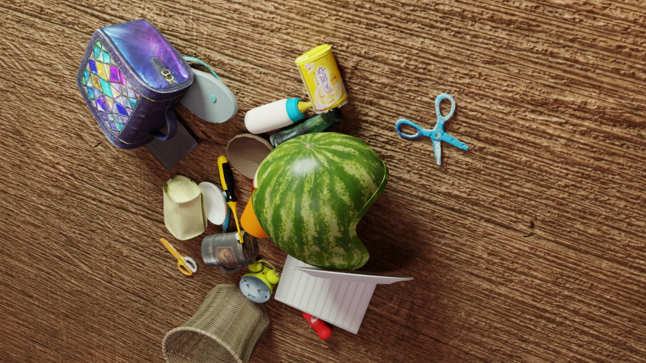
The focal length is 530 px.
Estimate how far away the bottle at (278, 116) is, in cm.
102.4
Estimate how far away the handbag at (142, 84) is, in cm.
104.4
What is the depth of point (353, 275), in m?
1.055
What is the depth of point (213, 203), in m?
1.198
